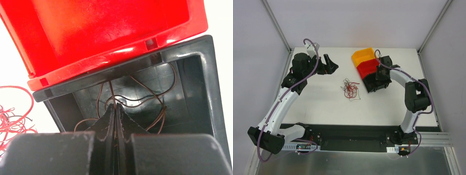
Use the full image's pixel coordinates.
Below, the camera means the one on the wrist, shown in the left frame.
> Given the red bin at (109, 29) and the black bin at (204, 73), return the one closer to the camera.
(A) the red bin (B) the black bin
B
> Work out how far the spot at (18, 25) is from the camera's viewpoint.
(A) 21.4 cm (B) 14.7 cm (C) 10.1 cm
B
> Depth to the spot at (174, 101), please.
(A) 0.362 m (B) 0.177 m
B
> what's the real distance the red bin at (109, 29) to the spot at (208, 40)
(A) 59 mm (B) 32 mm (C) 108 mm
C
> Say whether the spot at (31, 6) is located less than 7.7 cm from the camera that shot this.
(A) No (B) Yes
A
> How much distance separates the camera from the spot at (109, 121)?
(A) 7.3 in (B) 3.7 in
B
